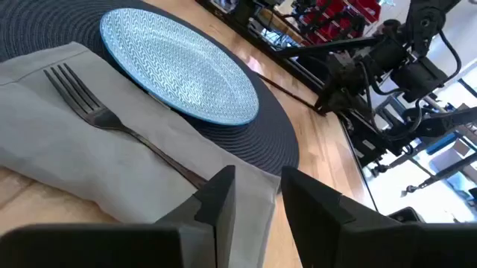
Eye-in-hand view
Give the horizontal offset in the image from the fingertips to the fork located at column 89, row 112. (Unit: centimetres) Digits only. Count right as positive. -12.8
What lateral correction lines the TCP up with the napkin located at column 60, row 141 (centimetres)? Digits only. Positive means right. -13.0
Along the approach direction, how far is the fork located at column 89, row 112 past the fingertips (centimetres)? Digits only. 8.5
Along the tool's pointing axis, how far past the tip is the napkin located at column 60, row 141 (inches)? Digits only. 2.0
